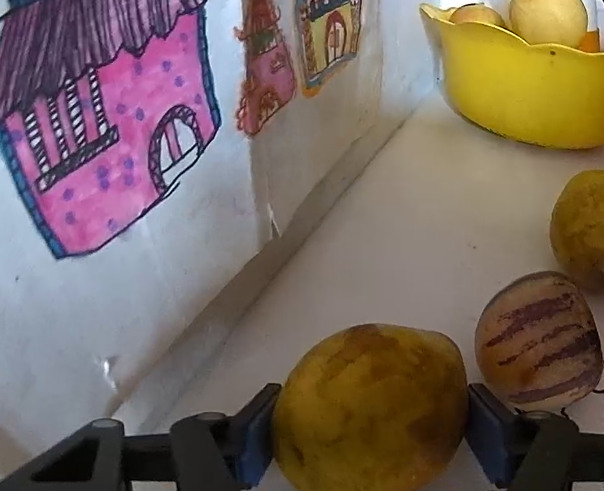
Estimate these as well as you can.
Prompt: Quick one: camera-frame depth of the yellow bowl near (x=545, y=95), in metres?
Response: 0.305 metres.

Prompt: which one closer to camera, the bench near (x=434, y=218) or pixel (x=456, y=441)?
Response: Pixel (x=456, y=441).

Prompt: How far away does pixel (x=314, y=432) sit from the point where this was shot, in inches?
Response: 4.4 inches.

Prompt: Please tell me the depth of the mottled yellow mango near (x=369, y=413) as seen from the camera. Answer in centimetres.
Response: 11.0 centimetres.

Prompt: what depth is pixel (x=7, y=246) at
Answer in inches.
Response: 3.7 inches.

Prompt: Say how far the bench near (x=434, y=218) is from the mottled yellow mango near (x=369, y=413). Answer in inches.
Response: 7.1 inches.

